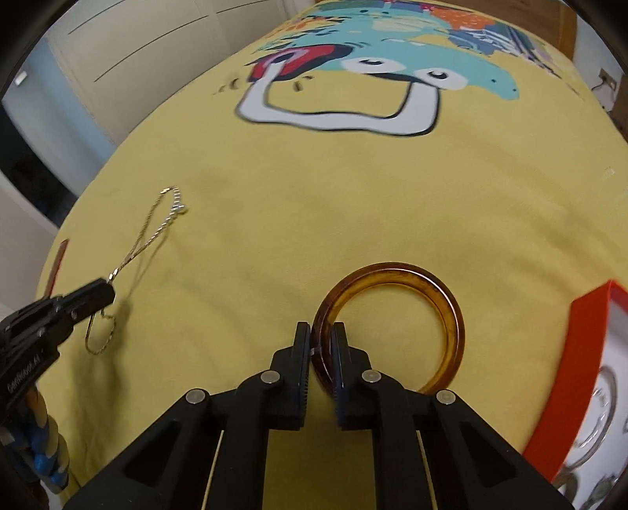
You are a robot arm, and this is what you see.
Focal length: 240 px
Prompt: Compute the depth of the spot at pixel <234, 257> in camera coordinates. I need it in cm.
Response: Around 14.6 cm

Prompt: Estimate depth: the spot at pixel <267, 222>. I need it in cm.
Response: Around 15.1 cm

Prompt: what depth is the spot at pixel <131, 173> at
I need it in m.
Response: Around 0.258 m

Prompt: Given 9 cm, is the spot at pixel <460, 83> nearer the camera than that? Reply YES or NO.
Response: NO

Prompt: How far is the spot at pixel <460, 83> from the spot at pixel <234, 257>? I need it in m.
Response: Around 0.310 m

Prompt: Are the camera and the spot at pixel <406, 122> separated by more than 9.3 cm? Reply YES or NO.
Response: YES

